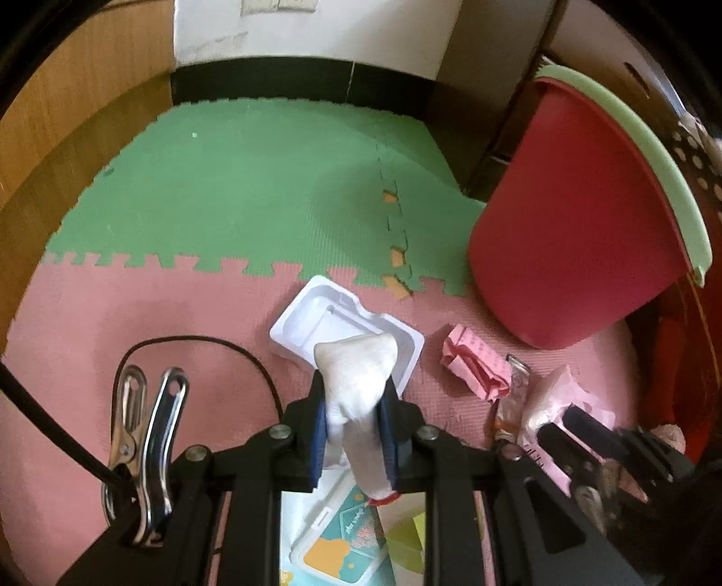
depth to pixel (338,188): 35.8 cm
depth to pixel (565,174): 14.5 cm
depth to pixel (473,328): 28.1 cm
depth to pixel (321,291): 24.3 cm
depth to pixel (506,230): 22.9 cm
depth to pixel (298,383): 22.1 cm
